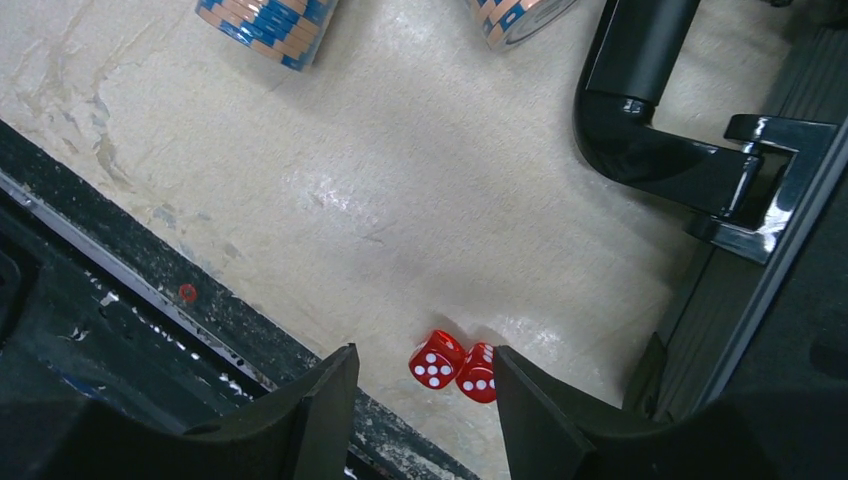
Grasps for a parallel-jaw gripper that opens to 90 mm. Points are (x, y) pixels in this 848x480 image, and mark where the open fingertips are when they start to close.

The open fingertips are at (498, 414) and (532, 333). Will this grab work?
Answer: No

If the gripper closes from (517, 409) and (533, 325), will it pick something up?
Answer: No

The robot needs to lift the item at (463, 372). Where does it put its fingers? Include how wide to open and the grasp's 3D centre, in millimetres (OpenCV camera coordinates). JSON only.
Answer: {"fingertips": [[442, 395], [467, 313]], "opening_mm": 42, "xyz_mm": [10, 47, 186]}

